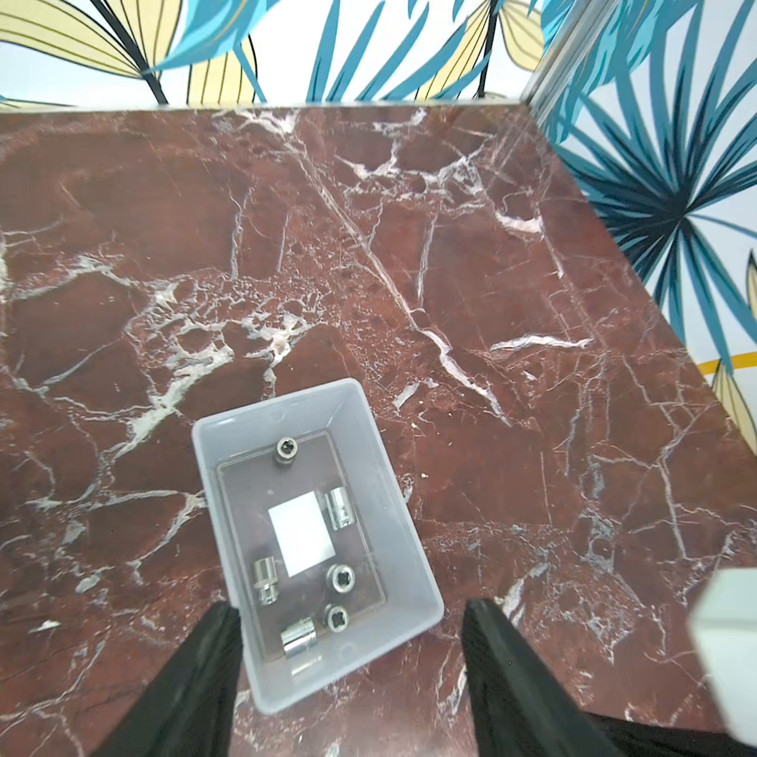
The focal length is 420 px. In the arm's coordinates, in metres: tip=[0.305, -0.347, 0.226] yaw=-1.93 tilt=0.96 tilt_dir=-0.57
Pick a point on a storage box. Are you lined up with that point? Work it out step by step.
Storage box: at (385, 499)
Spot straight below the gripper: (258, 608)
Gap right in the picture ≈ 0.072 m
Gap up in the picture ≈ 0.059 m
Picture right, in the arm's axes = (cos(yaw), sin(yaw)) = (cos(-1.93), sin(-1.93)) = (-0.352, -0.936)
Picture up, in the arm's axes = (-sin(yaw), cos(yaw)) = (0.936, -0.352)
Move = gap right · picture right + gap up · picture up = 0.072 · (-0.352, -0.936) + 0.059 · (0.936, -0.352) = (0.030, -0.088) m
Goal = tip + move = (0.305, -0.347) + (0.030, -0.088) = (0.335, -0.435) m
Distance to move = √(0.030² + (-0.088)²) = 0.093 m
Lined up (within 0.02 m)? 0.093 ≥ 0.02, so no
